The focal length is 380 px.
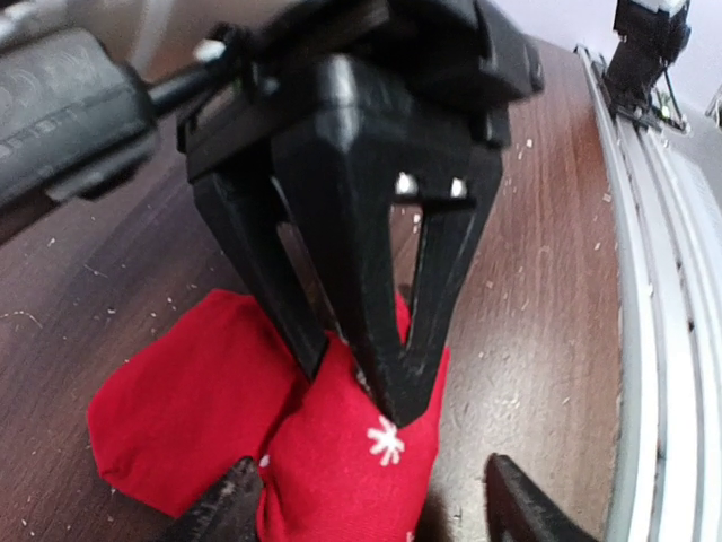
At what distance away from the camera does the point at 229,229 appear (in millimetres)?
94

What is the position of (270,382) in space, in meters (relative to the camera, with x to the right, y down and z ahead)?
(-0.032, 0.032, 0.114)

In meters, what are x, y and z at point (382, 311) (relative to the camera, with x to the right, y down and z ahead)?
(0.002, 0.006, 0.079)

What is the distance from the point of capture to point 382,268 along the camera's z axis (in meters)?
0.074

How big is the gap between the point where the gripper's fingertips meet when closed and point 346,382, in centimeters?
2.7

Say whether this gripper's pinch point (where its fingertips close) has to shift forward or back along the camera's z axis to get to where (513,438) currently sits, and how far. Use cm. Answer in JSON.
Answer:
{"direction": "forward", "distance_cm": 3.1}

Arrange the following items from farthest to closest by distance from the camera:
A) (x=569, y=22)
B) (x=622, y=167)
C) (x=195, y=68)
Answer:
(x=569, y=22), (x=622, y=167), (x=195, y=68)

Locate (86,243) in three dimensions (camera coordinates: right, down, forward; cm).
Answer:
(-14.4, -1.9, 15.3)

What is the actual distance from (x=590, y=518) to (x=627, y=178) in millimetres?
248

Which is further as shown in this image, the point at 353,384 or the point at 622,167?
the point at 622,167

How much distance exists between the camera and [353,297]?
0.076 metres

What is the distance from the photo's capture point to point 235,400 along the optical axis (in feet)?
0.355

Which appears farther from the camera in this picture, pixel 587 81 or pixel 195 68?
pixel 587 81

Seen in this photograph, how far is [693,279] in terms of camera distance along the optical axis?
0.610 ft

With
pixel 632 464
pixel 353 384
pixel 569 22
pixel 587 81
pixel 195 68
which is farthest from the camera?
pixel 569 22

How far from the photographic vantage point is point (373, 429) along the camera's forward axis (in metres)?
0.089

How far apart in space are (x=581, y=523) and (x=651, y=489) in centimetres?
4.0

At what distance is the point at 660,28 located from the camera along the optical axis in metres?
0.257

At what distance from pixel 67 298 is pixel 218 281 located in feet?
0.251

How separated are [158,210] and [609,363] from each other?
230 millimetres

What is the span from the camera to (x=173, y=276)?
14.9 cm

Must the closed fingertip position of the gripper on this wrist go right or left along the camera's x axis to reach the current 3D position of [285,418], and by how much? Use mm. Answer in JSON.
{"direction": "left", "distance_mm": 27}

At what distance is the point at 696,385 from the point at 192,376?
22.8cm

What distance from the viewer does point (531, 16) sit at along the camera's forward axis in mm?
503

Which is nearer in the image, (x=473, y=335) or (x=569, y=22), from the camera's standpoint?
(x=473, y=335)

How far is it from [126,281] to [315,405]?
111 millimetres

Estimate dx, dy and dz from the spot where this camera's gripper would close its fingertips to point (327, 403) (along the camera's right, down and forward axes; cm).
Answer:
(-1.2, -2.1, 0.0)
